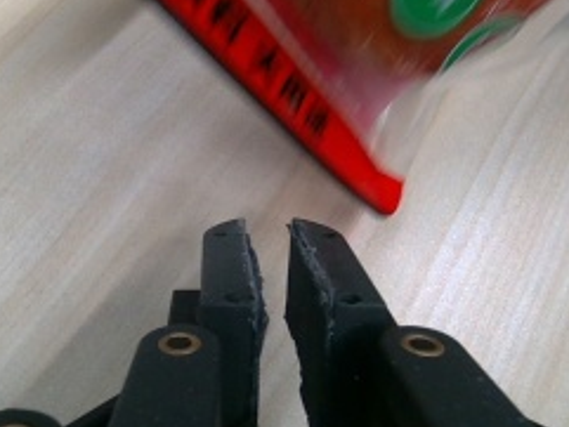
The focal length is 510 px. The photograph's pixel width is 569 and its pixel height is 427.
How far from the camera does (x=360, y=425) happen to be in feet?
0.26

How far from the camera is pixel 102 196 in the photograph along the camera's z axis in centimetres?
12.9

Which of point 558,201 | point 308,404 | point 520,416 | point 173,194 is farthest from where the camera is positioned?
point 558,201

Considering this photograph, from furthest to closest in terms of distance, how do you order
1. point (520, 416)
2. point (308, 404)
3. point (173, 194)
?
point (173, 194) > point (308, 404) > point (520, 416)

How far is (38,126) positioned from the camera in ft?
0.43

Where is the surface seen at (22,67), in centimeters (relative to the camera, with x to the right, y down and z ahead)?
(-7.2, -4.1, 13.5)

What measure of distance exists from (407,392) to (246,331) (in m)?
0.02

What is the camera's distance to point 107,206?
12.8cm

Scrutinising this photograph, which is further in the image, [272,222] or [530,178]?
[530,178]

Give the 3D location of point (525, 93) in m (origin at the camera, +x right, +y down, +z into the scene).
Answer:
(0.077, -0.039, 0.176)

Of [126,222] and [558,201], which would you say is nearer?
[126,222]

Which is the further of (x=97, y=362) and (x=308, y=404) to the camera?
(x=97, y=362)

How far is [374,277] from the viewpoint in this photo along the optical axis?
14.0cm

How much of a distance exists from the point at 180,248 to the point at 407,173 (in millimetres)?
70

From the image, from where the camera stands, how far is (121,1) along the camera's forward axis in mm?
150

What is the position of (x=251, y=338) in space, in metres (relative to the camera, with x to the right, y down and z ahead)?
(-0.005, 0.019, 0.076)

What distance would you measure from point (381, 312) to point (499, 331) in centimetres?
8.1

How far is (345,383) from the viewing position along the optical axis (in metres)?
0.08

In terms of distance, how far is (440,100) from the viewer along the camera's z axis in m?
0.17

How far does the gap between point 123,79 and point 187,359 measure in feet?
0.33

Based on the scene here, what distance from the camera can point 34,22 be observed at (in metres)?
0.14
